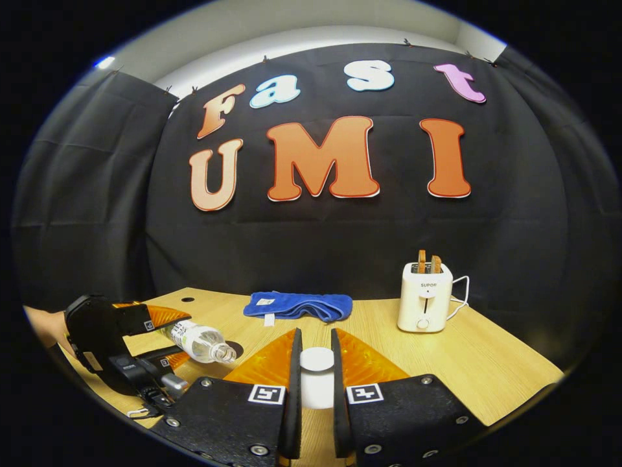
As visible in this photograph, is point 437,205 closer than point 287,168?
Yes

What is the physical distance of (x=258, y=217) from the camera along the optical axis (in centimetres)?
66.7

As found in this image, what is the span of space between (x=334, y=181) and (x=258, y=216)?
27.8 cm

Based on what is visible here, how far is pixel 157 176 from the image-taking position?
0.848m

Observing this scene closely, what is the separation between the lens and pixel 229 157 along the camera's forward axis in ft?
2.276

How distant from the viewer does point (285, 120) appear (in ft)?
2.106

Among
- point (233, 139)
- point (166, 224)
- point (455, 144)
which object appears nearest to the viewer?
point (455, 144)

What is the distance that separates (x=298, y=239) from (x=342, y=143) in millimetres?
370

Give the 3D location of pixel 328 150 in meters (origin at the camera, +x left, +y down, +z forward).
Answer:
(-0.053, -0.294, 0.593)

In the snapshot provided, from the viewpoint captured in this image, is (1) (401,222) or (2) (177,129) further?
(2) (177,129)

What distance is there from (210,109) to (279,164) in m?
0.640

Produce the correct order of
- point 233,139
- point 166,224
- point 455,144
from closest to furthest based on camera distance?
point 455,144 → point 233,139 → point 166,224

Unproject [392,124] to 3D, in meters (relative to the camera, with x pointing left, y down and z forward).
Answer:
(-0.254, -0.391, 0.529)

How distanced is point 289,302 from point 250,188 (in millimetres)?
441

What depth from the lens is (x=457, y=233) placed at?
500 mm

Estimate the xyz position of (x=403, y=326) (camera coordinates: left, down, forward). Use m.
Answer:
(-0.215, 0.243, 0.397)

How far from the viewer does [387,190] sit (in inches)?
21.75

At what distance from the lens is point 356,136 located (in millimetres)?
565

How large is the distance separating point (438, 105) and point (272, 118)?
2.003 ft

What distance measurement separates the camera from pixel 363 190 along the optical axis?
22.50 inches

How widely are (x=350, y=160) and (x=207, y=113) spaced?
813 mm

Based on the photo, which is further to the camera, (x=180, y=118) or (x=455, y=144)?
(x=180, y=118)

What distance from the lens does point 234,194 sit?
688 millimetres
